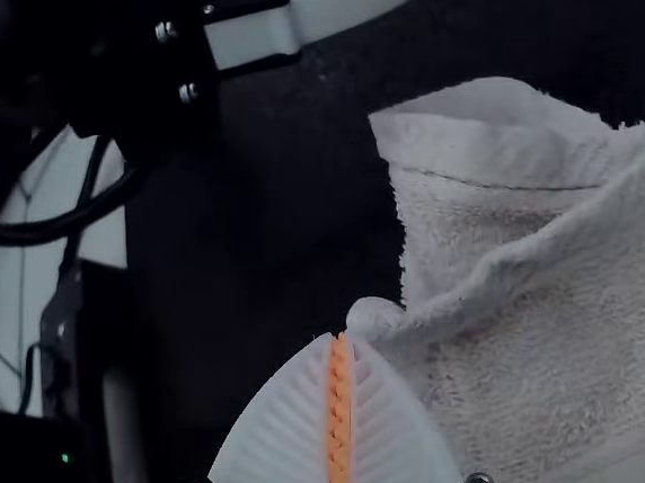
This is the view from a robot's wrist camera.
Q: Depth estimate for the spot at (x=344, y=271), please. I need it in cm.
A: Around 24.8 cm.
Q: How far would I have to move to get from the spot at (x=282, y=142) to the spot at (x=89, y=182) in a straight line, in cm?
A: Around 29.4 cm.
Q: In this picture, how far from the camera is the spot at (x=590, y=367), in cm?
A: Around 12.5 cm.
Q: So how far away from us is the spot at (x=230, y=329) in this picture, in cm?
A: Around 29.8 cm.
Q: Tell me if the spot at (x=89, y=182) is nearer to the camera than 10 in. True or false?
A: False.
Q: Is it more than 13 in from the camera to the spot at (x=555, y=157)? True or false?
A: False.
